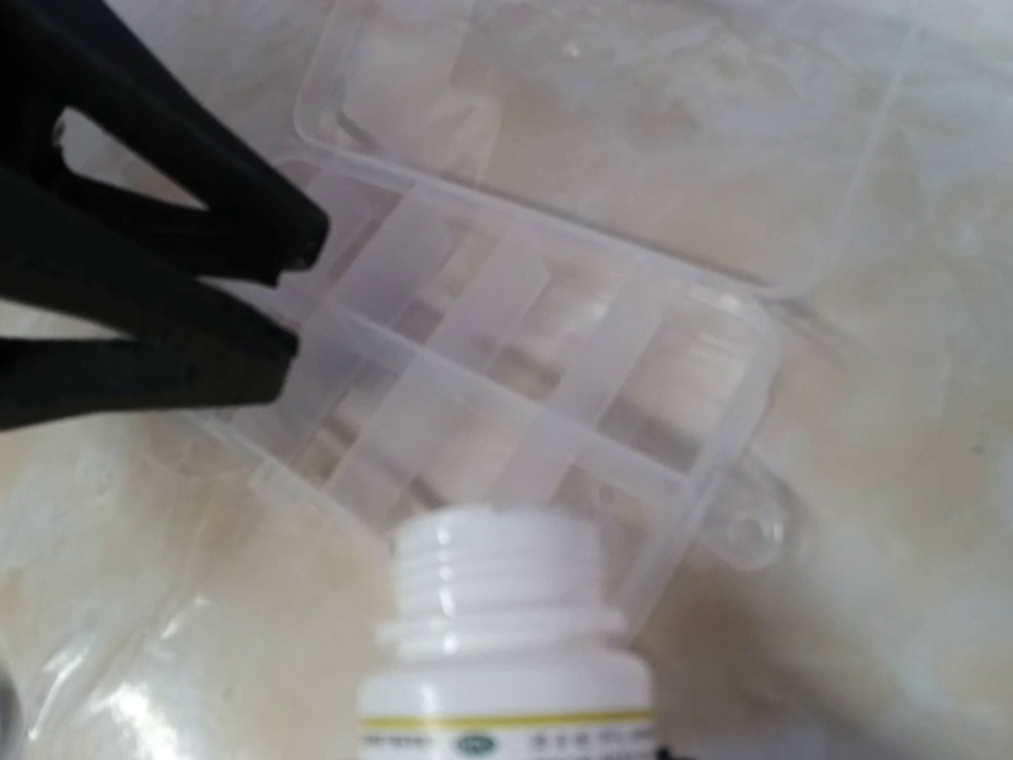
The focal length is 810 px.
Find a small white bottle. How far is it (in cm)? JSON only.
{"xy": [508, 672], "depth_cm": 7.5}
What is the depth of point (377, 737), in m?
0.079
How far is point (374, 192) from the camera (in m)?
0.188
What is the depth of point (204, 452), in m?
0.164
